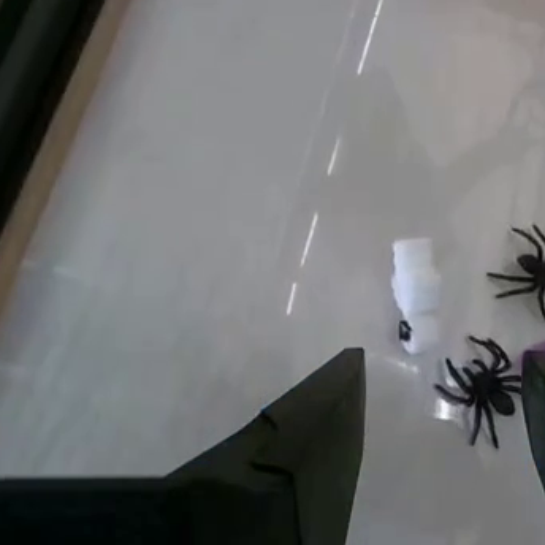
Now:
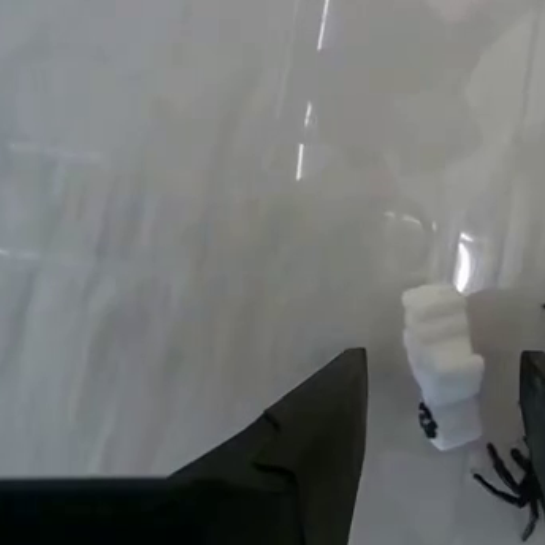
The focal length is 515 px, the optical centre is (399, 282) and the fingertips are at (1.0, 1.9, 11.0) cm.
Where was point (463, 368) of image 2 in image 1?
[429, 284]
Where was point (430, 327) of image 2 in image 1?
[409, 259]
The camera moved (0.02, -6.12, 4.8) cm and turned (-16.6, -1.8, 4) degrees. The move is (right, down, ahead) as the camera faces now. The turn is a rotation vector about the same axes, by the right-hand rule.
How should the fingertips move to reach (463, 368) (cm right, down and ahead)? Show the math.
Match in image 1: (429, 284)
Lens distortion: small
Corrected for the turn = (429, 284) rotated by (16.6, 1.8, -4) degrees = (442, 128)
Disparity in y = 128 - 368 = -240 px
Pixels from centre = 128 - 282 = -154 px
Depth = (focal length * move down - pixels from centre * move ahead) / disparity = (515 * (-6.12) - (-154) * 4.8) / (-240) = (-3151.8 - (-739.2)) / (-240) = -2412.6 / (-240) = 10.1 cm
Right of the camera = (x - centre x) * depth / focal length = (463 - 399) * 10.1 / 515 = 1.3 cm
Down from the camera = (y - centre y) * depth / focal length = (368 - 282) * 10.1 / 515 = 1.7 cm
Offset = (right, down, depth) - fingertips = (1.3, 1.7, 10.1) - (1.0, 1.9, 11.0) = (0.3, -0.2, -0.9) cm
Between the fingers? yes
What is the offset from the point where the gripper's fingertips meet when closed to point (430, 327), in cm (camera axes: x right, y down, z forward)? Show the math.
Match in image 1: (409, 259)
Lens distortion: small
Corrected for the turn = (409, 259) rotated by (16.6, 1.8, -4) degrees = (419, 102)
Disparity in y = 102 - 327 = -225 px
Pixels from centre = 102 - 282 = -180 px
Depth = (focal length * move down - pixels from centre * move ahead) / disparity = (515 * (-6.12) - (-180) * 4.8) / (-225) = (-3151.8 - (-864)) / (-225) = -2287.8 / (-225) = 10.2 cm
Right of the camera = (x - centre x) * depth / focal length = (430 - 399) * 10.2 / 515 = 0.6 cm
Down from the camera = (y - centre y) * depth / focal length = (327 - 282) * 10.2 / 515 = 0.9 cm
Offset = (right, down, depth) - fingertips = (0.6, 0.9, 10.2) - (1.0, 1.9, 11.0) = (-0.4, -1.0, -0.8) cm
Between the fingers? maybe
